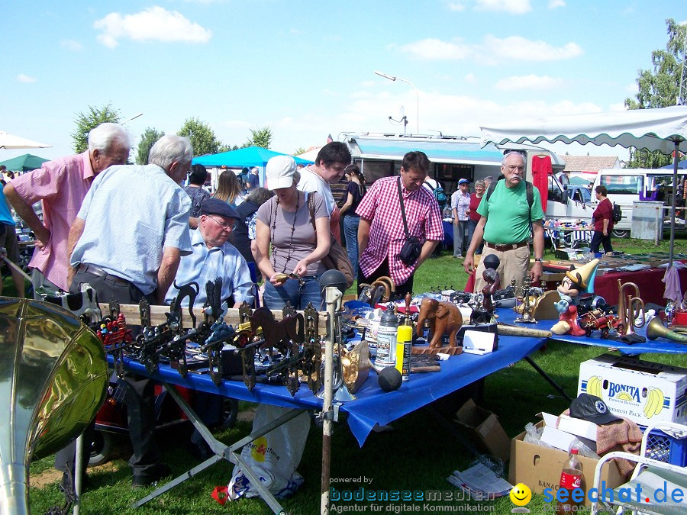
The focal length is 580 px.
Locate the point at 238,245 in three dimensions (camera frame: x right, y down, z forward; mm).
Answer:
(-940, -109, 5195)

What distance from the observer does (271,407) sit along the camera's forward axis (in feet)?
8.84

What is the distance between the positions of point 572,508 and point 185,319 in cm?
192

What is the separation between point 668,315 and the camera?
11.2 feet

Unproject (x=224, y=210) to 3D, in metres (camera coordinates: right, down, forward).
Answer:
(-0.67, -0.27, 3.27)

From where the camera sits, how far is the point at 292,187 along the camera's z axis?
337 centimetres

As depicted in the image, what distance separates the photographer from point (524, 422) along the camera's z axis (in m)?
3.86

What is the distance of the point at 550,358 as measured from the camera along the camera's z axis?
5.29 m

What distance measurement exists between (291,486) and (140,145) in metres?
54.6

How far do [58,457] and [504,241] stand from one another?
332cm

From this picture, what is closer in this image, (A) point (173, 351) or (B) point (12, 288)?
(A) point (173, 351)

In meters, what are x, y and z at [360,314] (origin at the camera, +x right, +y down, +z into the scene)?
(0.10, 0.33, 3.30)

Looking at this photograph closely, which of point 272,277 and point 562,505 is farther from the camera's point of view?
point 272,277

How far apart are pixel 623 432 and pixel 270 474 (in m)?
1.72

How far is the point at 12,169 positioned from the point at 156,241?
17153 millimetres

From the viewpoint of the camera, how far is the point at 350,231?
7.71 metres

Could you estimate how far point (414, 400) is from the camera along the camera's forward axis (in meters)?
2.27

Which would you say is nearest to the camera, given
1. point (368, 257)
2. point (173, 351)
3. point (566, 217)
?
point (173, 351)

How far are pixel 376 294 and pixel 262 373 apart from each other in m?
1.37

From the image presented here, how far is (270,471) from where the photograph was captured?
2738 millimetres

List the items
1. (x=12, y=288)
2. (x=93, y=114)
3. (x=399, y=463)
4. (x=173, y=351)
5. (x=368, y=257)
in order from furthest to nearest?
(x=93, y=114) > (x=12, y=288) > (x=368, y=257) > (x=399, y=463) > (x=173, y=351)

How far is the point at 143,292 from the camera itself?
106 inches

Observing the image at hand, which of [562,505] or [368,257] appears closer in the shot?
[562,505]
